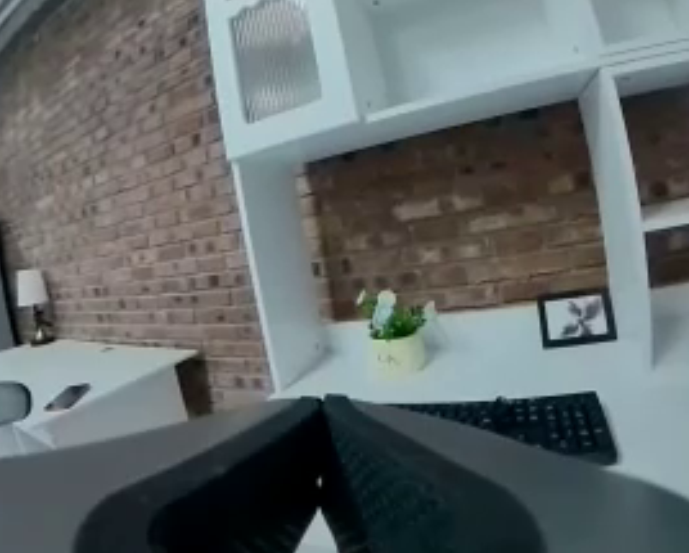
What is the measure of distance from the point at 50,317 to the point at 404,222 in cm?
188.1

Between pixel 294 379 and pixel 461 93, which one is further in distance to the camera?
pixel 294 379

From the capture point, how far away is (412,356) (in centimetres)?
81.7

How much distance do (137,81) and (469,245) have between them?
4.239 feet

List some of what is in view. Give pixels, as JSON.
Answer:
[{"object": "keyboard", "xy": [523, 425]}]

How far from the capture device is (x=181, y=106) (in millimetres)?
1165

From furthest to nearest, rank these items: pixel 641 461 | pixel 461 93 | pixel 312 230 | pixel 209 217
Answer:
1. pixel 209 217
2. pixel 312 230
3. pixel 461 93
4. pixel 641 461

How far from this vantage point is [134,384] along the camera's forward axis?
42.62 inches

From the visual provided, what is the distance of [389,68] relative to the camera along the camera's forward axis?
32.35 inches

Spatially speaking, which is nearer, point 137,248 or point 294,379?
point 294,379

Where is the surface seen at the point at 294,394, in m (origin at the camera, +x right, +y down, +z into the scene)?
(-0.104, 0.250, 0.817)

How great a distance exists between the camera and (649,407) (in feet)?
1.667

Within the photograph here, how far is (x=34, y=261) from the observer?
1735 millimetres

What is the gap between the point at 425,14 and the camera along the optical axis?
2.506 feet

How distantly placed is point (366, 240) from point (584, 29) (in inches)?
27.06

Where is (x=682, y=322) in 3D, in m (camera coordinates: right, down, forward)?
(0.694, 0.120, 0.673)

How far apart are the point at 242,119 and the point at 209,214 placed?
0.547 meters

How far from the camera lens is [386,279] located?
1.016 metres
